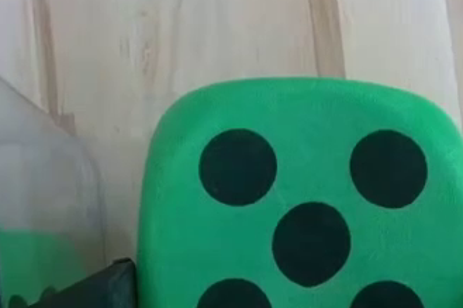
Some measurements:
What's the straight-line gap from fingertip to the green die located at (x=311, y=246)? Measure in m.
Around 0.015m, I'd say.
